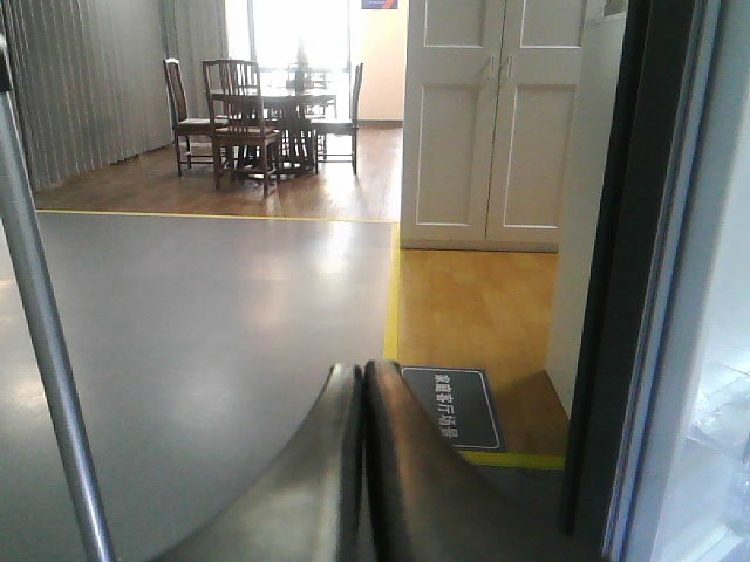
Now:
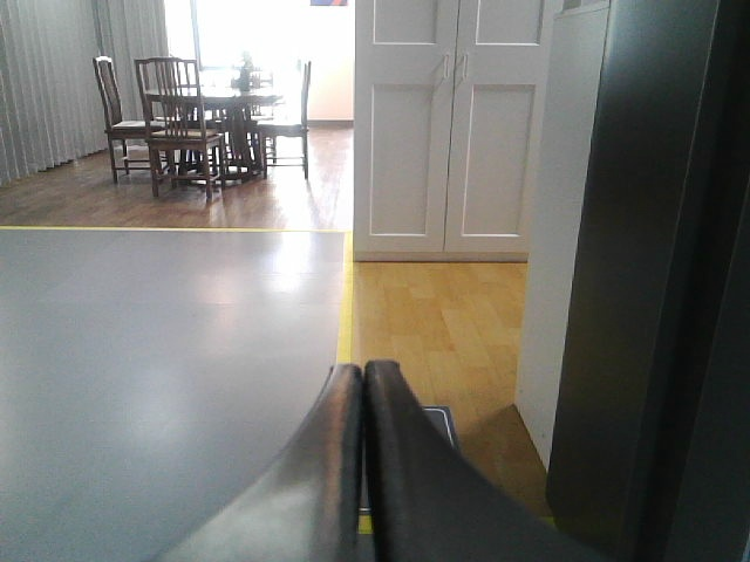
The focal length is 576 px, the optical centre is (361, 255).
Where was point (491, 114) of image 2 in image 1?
[533, 112]
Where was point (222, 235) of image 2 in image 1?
[278, 223]
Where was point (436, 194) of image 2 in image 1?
[479, 187]
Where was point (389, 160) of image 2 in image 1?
[436, 155]
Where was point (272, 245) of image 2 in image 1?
[324, 232]
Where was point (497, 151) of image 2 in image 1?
[538, 147]
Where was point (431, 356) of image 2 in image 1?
[470, 329]
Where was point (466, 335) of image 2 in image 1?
[503, 313]
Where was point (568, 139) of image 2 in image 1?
[595, 130]
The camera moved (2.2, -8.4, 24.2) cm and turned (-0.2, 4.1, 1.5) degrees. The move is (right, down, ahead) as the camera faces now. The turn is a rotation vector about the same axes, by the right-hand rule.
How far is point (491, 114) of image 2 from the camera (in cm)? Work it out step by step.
Match in image 1: (533, 112)
Lens distortion: small
Corrected for the turn = (533, 112) rotated by (0.2, -4.1, -1.5) degrees = (485, 109)
Disparity in x = 485 - 491 = -6 px, too small to triangulate
Depth: about 271.7 cm
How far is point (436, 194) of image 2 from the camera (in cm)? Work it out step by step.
Match in image 1: (479, 187)
Lens distortion: small
Corrected for the turn = (479, 187) rotated by (0.2, -4.1, -1.5) degrees = (435, 183)
Disparity in y = 183 - 194 = -11 px
Pixels from centre = 183 - 255 = -72 px
Depth = (focal length * move down - pixels from centre * move ahead) / disparity = (576 * (-8.4) - (-72) * 24.2) / (-11) = (-4838.4 - (-1742.4)) / (-11) = -3096 / (-11) = 281.5 cm
